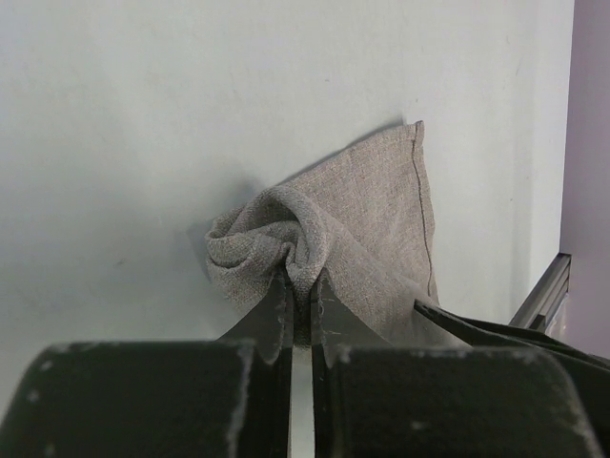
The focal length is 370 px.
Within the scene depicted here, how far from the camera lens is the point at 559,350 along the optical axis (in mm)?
165

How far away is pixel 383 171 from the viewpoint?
0.715ft

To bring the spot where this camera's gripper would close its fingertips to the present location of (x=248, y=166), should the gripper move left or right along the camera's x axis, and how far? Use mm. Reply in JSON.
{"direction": "left", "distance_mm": 22}

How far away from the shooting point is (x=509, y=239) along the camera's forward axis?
430mm

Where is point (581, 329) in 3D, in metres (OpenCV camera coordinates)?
(0.560, 0.201, 0.738)

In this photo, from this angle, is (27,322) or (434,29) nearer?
(27,322)

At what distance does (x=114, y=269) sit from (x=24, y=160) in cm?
4.1

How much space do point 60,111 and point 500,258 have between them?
0.430 metres

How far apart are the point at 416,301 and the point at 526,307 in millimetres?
397

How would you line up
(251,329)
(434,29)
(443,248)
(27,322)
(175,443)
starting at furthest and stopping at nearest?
1. (443,248)
2. (434,29)
3. (27,322)
4. (251,329)
5. (175,443)

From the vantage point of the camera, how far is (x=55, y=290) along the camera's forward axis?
11.1 cm

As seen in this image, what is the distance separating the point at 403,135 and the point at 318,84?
7.5 cm

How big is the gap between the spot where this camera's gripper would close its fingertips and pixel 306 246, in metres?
0.023

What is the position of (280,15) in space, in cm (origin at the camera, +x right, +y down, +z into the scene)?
(-1.1, -9.2, 15.8)

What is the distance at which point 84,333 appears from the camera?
0.118 m

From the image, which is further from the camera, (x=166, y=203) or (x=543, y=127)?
(x=543, y=127)

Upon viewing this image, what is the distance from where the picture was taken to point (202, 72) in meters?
0.136

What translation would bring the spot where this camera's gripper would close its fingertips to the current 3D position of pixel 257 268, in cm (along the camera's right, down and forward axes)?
(-1.6, -0.4, -1.6)

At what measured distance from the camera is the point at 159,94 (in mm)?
126

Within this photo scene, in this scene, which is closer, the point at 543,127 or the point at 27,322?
the point at 27,322

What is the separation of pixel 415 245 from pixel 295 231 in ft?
0.468

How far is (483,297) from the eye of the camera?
387mm

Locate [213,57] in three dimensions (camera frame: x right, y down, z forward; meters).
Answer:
(-0.035, -0.065, 0.138)

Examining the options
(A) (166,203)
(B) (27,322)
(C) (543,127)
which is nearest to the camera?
(B) (27,322)

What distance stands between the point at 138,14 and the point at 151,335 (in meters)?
0.109

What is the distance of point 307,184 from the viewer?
0.176 meters

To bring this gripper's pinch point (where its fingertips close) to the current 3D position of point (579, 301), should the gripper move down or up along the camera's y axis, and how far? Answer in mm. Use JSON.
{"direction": "down", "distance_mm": 122}
